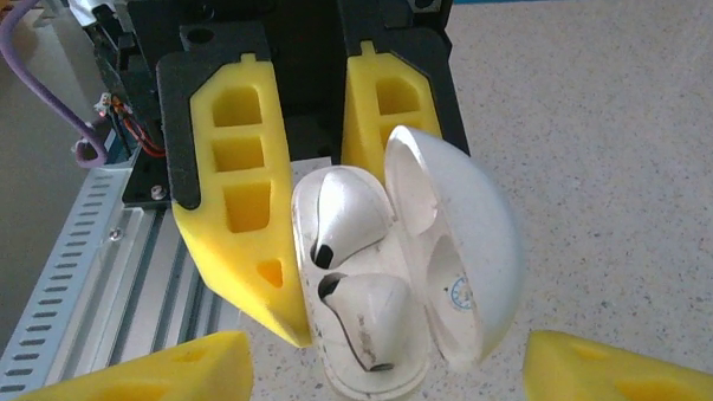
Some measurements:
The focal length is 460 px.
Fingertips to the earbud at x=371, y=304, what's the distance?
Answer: Approx. 1.9 centimeters
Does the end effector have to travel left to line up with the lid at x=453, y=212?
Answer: No
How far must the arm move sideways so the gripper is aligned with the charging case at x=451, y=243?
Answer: 1.1 centimeters right
